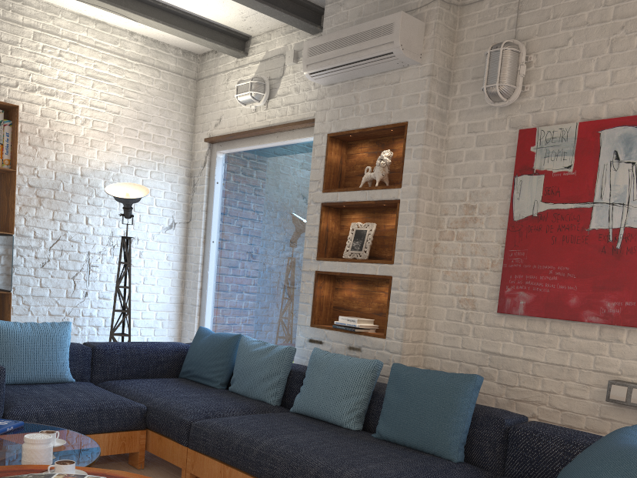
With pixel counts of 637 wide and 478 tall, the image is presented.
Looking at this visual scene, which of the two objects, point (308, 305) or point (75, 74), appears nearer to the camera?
point (308, 305)

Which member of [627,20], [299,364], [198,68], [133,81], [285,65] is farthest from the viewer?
[198,68]

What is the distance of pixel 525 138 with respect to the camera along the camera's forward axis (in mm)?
3589

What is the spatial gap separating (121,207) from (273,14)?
2.01 metres

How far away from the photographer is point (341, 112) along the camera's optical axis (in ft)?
14.6

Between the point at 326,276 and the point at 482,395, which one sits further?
the point at 326,276

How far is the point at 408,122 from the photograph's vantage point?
13.2ft

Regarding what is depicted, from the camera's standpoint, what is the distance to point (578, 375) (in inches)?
126

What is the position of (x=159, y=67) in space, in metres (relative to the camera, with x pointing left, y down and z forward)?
(1.31, -1.39, 5.91)

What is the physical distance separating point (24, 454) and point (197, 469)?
119 cm

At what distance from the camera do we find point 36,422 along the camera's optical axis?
3388 mm

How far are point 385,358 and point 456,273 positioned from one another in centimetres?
64

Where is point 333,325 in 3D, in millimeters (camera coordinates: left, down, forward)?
(-96, 553, 4272)

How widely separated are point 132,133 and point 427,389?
3645mm

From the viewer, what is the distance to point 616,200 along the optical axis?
318 cm

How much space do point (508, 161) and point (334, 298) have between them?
58.7 inches

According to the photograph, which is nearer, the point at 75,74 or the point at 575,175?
the point at 575,175

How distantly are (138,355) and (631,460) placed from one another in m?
3.36

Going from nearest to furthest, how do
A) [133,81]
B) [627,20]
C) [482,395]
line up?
1. [627,20]
2. [482,395]
3. [133,81]

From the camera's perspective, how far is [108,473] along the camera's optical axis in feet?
7.43

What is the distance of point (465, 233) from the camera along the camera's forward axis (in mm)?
3822

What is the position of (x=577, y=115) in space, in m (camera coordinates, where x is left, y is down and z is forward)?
(-1.26, -0.59, 3.43)

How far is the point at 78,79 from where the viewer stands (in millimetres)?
5449
